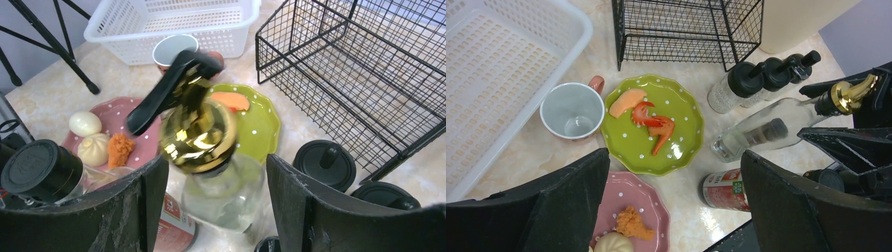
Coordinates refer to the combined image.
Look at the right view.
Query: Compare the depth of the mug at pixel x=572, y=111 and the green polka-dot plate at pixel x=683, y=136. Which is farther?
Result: the green polka-dot plate
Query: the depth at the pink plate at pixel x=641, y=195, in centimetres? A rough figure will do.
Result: 39 centimetres
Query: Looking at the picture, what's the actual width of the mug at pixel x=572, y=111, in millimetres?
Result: 82 millimetres
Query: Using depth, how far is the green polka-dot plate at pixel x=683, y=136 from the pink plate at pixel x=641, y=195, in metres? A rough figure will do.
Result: 0.13 metres
